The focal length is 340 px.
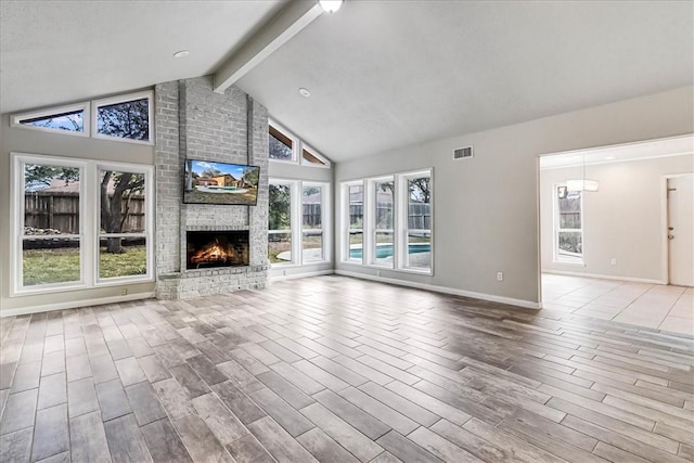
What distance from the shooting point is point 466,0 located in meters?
3.44

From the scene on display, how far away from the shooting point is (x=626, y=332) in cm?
392

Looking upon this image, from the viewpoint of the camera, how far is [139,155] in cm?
564

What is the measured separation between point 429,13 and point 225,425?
4240mm

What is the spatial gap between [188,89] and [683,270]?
32.3 ft

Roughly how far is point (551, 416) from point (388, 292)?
13.1 feet

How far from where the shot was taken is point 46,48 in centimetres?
327

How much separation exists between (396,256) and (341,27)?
4.25 meters

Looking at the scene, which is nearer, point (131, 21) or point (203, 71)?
point (131, 21)

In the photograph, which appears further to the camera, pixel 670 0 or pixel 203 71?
pixel 203 71

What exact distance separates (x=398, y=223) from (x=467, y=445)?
524 cm

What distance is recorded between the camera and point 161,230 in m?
5.75

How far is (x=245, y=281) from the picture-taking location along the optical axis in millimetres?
6508

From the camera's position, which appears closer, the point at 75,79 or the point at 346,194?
the point at 75,79

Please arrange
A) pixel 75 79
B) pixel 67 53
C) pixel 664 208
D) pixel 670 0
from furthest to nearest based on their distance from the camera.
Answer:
pixel 664 208 > pixel 75 79 > pixel 67 53 > pixel 670 0

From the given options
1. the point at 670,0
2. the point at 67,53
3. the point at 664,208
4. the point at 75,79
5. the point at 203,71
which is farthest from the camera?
the point at 664,208

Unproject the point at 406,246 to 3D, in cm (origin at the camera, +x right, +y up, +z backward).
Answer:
(121, -31, -704)

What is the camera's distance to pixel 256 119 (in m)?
6.80

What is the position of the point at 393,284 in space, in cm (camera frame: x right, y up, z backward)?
(93, -107, -694)

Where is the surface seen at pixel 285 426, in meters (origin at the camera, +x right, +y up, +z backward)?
(-0.38, -1.22, -2.14)

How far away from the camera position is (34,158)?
483 cm

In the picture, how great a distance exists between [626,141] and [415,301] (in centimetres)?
340

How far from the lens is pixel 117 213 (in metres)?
5.57
